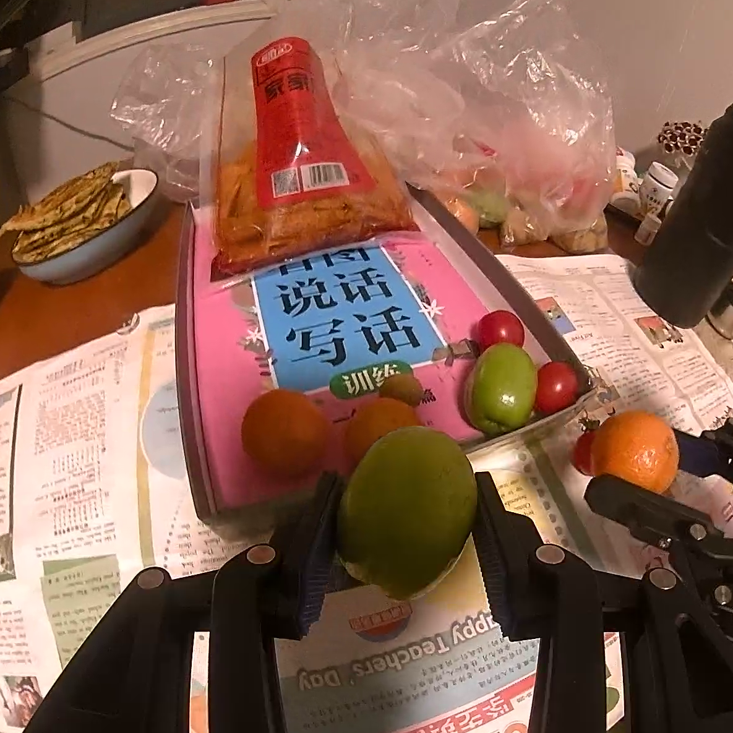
Pushing the big green fruit at pixel [407, 510] to the smaller green fruit at pixel [501, 388] moves it, in depth from the camera, farther
compared to the pink book at pixel [349, 326], the smaller green fruit at pixel [501, 388] is more to the right in this shot.
Which way the red-labelled snack bag at pixel [299, 159] moves to reach the smaller green fruit at pixel [501, 388], left or right in the image: right.
Pushing the big green fruit at pixel [407, 510] to the little kiwi at pixel [402, 388] moves it, in depth from the camera, farther
For the little kiwi at pixel [402, 388] versus the red-labelled snack bag at pixel [299, 159] in the camera frame, the vertical direction is down.
Considering only the image's vertical axis, the way the red-labelled snack bag at pixel [299, 159] lies from the smaller green fruit at pixel [501, 388] is up.
The vertical direction in the picture that takes the big green fruit at pixel [407, 510] to the pink book at pixel [349, 326] is up.
Judged by distance to the camera, the big green fruit at pixel [407, 510] versus the red-labelled snack bag at pixel [299, 159] is closer.
